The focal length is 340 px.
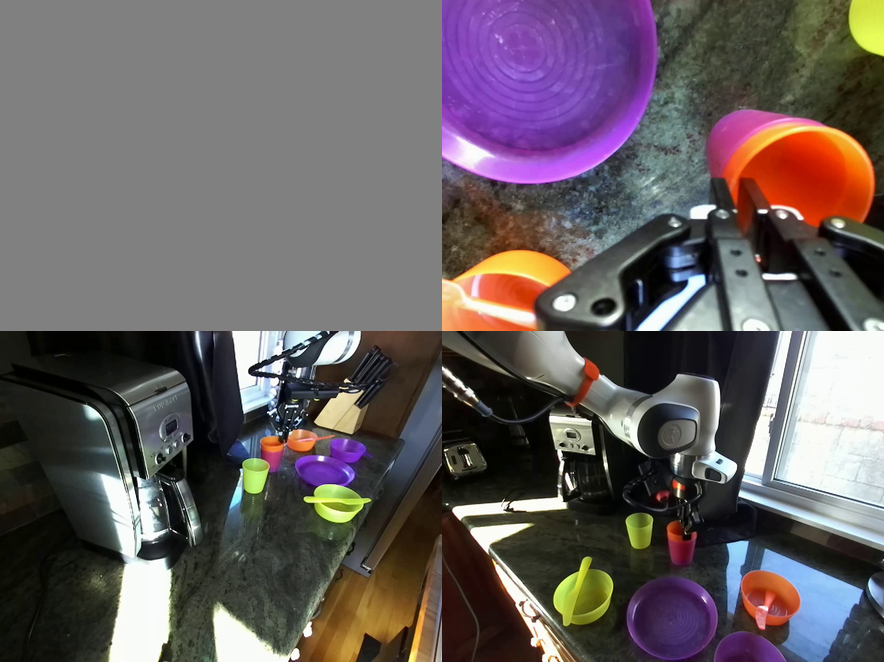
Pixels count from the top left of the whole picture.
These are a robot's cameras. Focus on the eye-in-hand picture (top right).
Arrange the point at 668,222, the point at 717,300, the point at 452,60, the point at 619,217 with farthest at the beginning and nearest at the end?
the point at 619,217 → the point at 452,60 → the point at 668,222 → the point at 717,300

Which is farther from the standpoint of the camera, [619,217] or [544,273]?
[619,217]

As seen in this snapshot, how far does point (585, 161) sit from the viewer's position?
0.248 meters

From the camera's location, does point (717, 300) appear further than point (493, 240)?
No

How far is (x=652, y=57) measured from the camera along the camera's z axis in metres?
0.222

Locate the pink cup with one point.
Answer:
[734, 133]

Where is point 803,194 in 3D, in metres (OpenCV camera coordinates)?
(0.089, 0.018, 0.213)

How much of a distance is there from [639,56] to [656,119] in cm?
4.8

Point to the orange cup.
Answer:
(803, 167)

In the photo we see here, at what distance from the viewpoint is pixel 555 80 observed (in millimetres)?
242

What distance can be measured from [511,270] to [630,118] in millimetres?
138

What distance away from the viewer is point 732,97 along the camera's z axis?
252mm

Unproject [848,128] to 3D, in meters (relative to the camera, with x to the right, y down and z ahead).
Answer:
(0.145, -0.029, 0.261)

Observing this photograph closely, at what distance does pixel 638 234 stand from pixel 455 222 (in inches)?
9.29

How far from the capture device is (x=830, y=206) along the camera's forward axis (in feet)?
0.632

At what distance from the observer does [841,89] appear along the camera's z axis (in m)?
0.251

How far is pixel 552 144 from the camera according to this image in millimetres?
259

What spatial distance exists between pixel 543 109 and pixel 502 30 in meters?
0.058

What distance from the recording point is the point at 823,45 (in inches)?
9.46
